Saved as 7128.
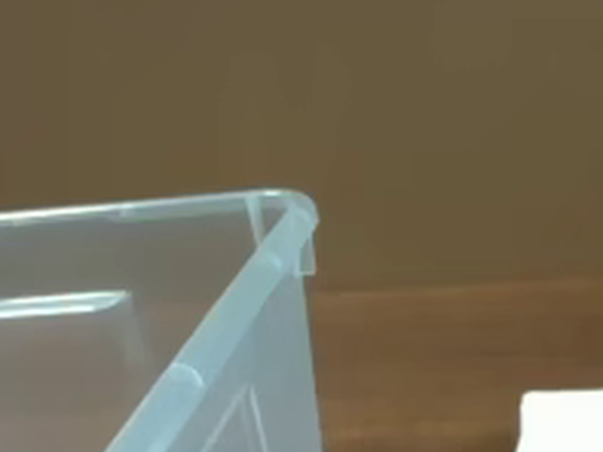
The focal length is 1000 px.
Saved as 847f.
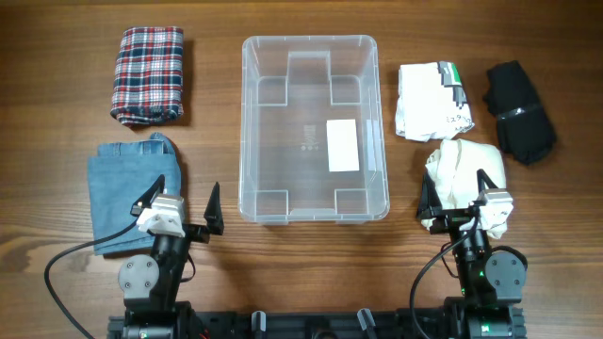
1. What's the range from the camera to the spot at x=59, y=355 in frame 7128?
About 18.6 in.
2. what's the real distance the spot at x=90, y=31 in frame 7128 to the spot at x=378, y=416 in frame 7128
About 11.7 in.
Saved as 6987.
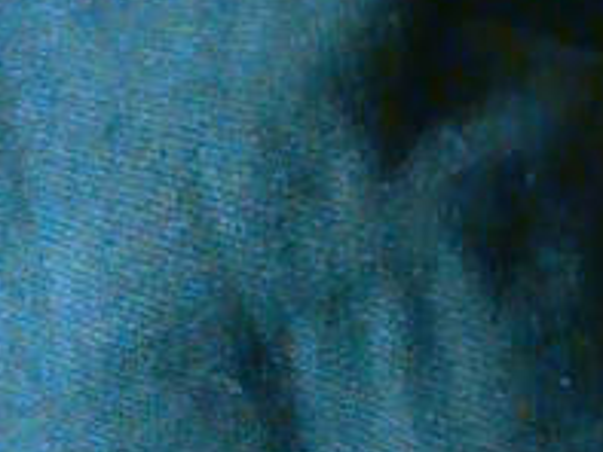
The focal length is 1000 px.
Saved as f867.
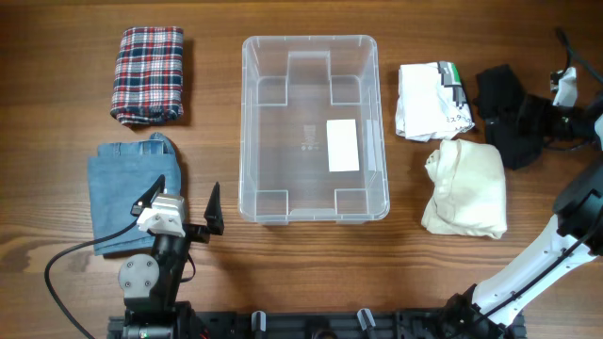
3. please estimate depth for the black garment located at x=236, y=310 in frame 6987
The black garment located at x=236, y=310 in frame 6987 sits about 3.6 in away.
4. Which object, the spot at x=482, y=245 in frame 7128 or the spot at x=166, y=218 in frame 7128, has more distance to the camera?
Looks like the spot at x=482, y=245 in frame 7128.
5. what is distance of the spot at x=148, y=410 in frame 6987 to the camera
Close to 3.6 in.
